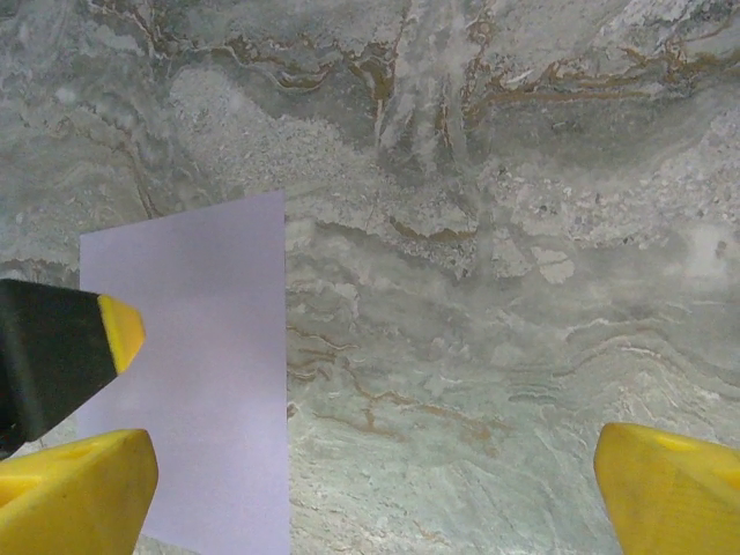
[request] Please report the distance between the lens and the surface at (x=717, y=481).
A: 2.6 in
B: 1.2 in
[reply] A: 2.6 in
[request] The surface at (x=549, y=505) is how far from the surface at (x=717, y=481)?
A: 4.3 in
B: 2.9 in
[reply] A: 4.3 in
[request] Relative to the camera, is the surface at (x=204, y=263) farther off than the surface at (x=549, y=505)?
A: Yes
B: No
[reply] A: Yes
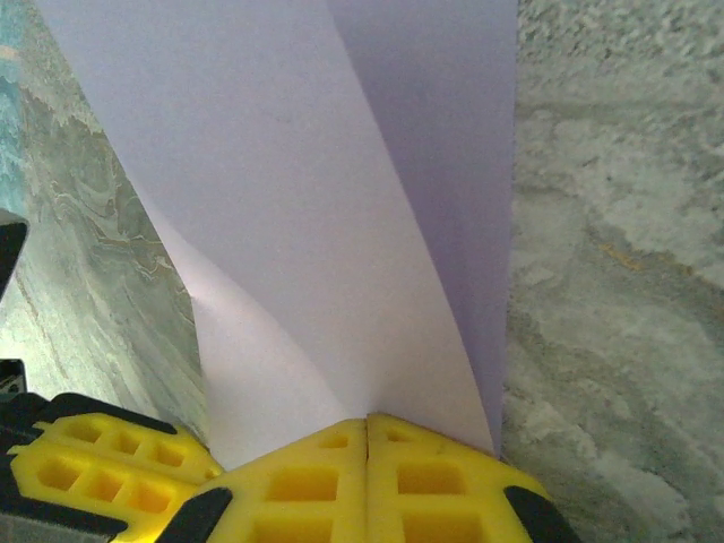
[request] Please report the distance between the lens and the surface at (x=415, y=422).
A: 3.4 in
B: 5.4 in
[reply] A: 3.4 in
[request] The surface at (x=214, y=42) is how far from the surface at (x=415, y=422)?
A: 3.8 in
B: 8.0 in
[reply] A: 3.8 in
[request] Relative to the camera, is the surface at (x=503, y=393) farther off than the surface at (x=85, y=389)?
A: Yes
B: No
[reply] B: No
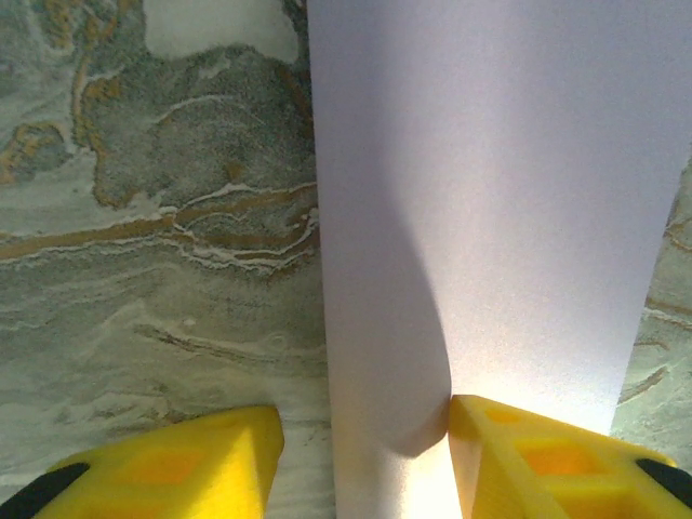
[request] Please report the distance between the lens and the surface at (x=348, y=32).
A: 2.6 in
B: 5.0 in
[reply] A: 2.6 in
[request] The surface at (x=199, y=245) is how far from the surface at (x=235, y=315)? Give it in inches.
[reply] 0.6 in.
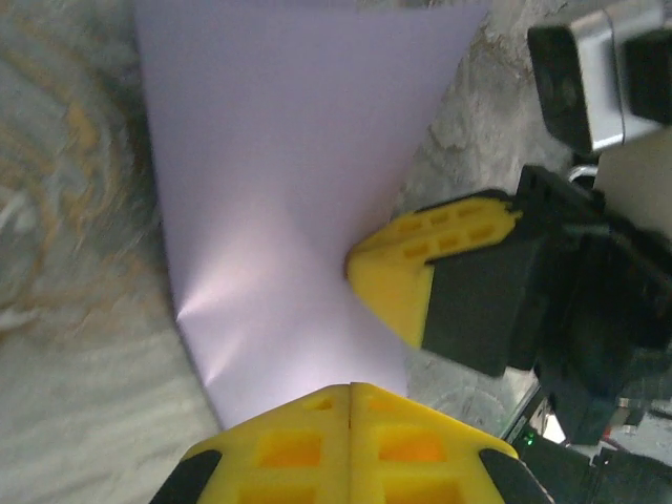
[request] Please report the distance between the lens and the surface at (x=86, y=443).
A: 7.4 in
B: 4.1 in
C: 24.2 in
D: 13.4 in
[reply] B: 4.1 in
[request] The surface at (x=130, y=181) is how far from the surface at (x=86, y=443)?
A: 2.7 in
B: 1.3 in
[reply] A: 2.7 in
